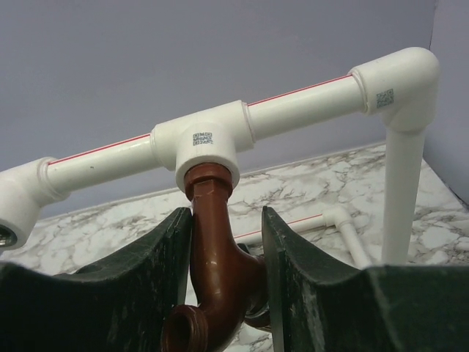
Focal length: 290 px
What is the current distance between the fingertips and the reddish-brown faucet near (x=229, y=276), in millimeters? ~40 millimeters
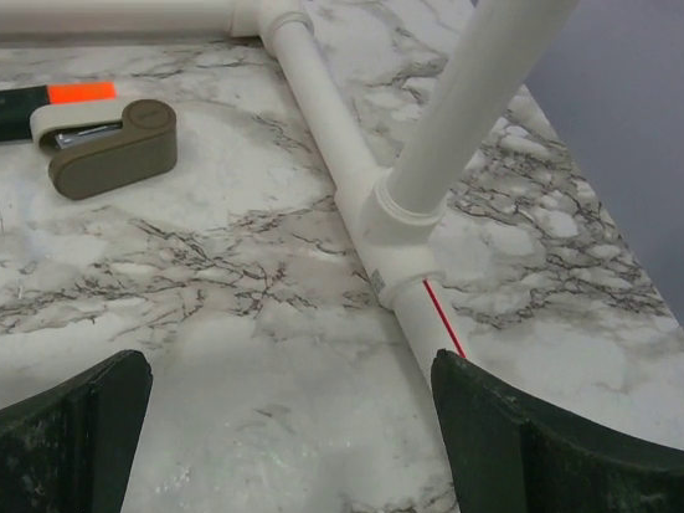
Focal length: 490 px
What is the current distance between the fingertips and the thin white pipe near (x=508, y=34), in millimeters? ~117 millimeters
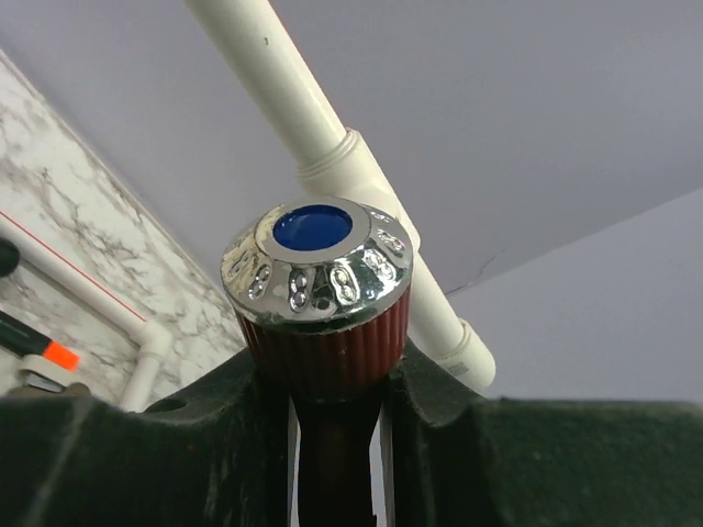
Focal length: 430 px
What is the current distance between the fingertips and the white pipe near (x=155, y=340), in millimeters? ~431 millimeters
